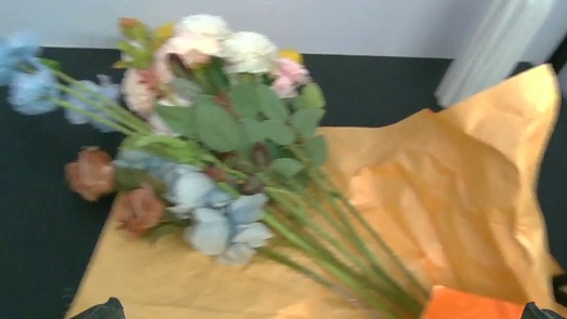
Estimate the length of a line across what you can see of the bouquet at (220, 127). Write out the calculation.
Real span: about 23.0 cm
Endpoints: (180, 233), (257, 34)
Apparent span = sqrt((257 - 180)^2 + (233 - 34)^2) = 213 px
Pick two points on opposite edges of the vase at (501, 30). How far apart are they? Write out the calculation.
Real span: about 7.1 cm
Endpoints: (482, 19), (527, 46)
Apparent span = sqrt((527 - 482)^2 + (46 - 19)^2) = 52 px
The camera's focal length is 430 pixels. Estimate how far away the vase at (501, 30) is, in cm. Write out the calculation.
Distance = focal length * real span / apparent span = 430 * 7.1 / 52 = 58.7 cm
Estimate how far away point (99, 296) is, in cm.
34.9
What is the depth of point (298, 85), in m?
0.534
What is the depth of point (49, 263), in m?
0.364
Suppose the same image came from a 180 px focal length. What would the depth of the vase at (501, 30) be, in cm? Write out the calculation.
Distance = focal length * real span / apparent span = 180 * 7.1 / 52 = 24.6 cm
